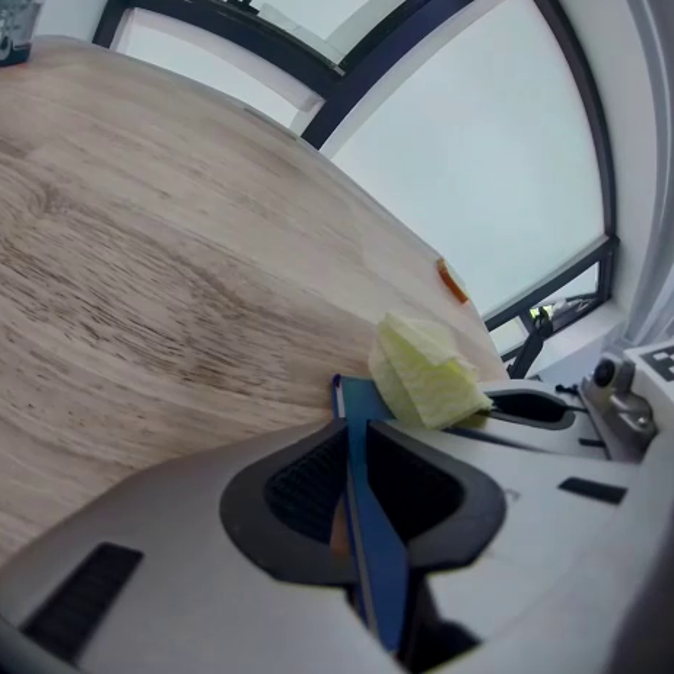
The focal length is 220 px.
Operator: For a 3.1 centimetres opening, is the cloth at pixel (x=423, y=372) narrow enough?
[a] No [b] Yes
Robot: a
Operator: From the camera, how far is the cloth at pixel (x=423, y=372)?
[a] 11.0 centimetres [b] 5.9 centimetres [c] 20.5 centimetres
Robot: a
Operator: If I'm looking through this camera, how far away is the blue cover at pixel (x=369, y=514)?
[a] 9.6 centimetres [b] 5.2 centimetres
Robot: a
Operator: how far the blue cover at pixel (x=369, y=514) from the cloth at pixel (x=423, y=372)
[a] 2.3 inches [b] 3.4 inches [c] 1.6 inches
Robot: b
